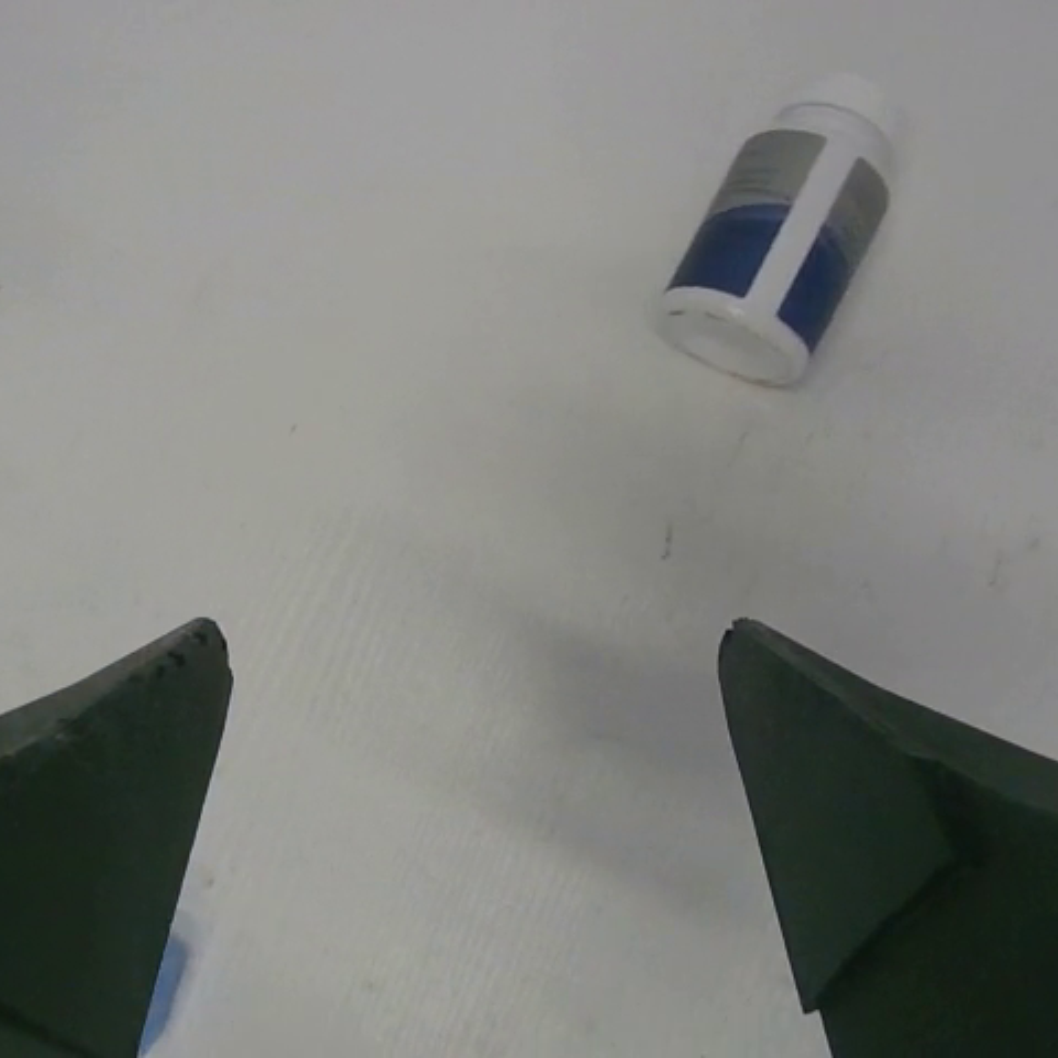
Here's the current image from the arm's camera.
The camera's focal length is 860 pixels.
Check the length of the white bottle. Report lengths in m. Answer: approximately 0.097 m
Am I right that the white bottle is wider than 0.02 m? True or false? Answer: true
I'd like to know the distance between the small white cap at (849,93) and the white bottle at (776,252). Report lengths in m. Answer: approximately 0.064 m
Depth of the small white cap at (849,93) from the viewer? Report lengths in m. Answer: approximately 0.265 m
